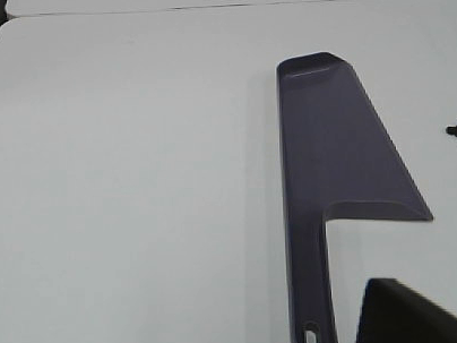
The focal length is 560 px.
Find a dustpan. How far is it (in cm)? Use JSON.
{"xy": [338, 152], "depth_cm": 51.2}
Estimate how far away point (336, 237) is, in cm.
44.8
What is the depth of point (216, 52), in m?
0.629
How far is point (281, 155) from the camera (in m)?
0.515
